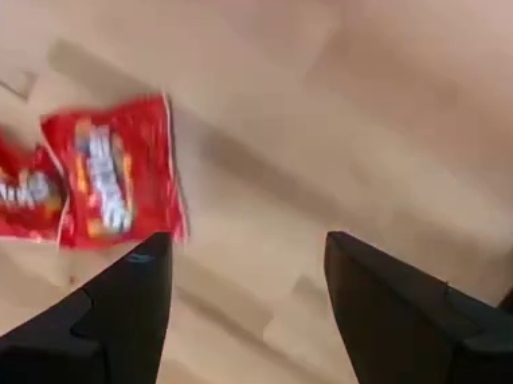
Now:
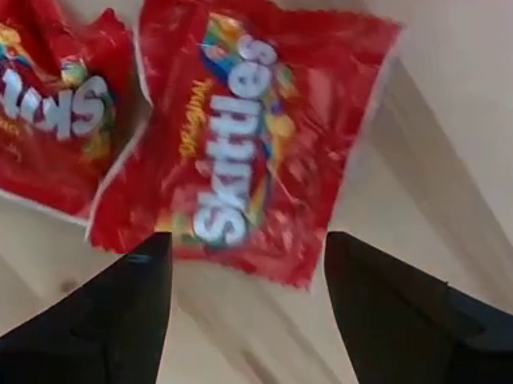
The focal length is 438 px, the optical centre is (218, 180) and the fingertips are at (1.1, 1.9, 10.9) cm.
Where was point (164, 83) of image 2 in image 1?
[67, 163]
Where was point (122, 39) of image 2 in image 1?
[43, 152]
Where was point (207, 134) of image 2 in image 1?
[92, 178]
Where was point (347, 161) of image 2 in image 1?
[166, 163]
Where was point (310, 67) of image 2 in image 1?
[123, 126]
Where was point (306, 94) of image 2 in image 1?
[130, 141]
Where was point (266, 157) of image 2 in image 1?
[123, 178]
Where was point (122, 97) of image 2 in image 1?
[54, 176]
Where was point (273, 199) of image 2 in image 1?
[136, 196]
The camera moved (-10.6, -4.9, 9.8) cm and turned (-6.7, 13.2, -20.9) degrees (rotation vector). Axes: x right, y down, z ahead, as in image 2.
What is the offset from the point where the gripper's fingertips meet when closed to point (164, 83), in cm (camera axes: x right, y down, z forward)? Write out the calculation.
Same point in image 1: (67, 163)
Lens distortion: small
With the camera's turn undone = (67, 163) rotated by (6.7, -13.2, 20.9) degrees = (-31, 27)
Parallax in x = -31 - 164 = -195 px
Pixels from centre = -31 - 218 = -249 px
Depth = (focal length * move right - pixels from centre * move ahead) / parallax = (438 * (-10.6) - (-249) * 9.8) / (-195) = (-4642.8 - (-2440.2)) / (-195) = -2202.6 / (-195) = 11.3 cm
Right of the camera = (x - centre x) * depth / focal length = (164 - 218) * 11.3 / 438 = -1.4 cm
Down from the camera = (y - centre y) * depth / focal length = (83 - 180) * 11.3 / 438 = -2.5 cm
From the fingertips = (right, down, depth) - fingertips = (-1.4, -2.5, 11.3) - (1.1, 1.9, 10.9) = (-2.5, -4.4, 0.4) cm
Between the fingers? no
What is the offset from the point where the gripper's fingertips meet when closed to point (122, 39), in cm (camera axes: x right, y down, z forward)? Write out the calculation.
Same point in image 1: (43, 152)
Lens distortion: small
With the camera's turn undone = (43, 152) rotated by (6.7, -13.2, 20.9) degrees = (-56, 3)
Parallax in x = -56 - 122 = -178 px
Pixels from centre = -56 - 218 = -274 px
Depth = (focal length * move right - pixels from centre * move ahead) / parallax = (438 * (-10.6) - (-274) * 9.8) / (-178) = (-4642.8 - (-2685.2)) / (-178) = -1957.6 / (-178) = 11.0 cm
Right of the camera = (x - centre x) * depth / focal length = (122 - 218) * 11.0 / 438 = -2.4 cm
Down from the camera = (y - centre y) * depth / focal length = (39 - 180) * 11.0 / 438 = -3.5 cm
From the fingertips = (right, down, depth) - fingertips = (-2.4, -3.5, 11.0) - (1.1, 1.9, 10.9) = (-3.5, -5.4, 0.1) cm
Between the fingers? no
